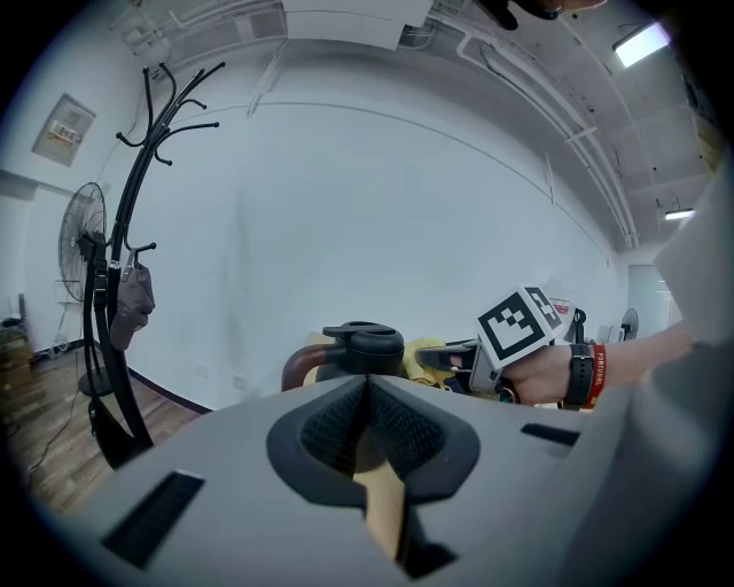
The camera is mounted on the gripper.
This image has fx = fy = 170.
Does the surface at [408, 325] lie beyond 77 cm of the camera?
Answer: yes
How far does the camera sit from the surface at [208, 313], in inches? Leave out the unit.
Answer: 31.4
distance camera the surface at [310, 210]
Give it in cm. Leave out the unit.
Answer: 85.8
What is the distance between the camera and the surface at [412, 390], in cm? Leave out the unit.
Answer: 8.7
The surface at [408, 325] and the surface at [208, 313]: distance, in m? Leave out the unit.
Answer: 1.171
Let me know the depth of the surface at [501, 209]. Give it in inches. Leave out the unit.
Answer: 41.1
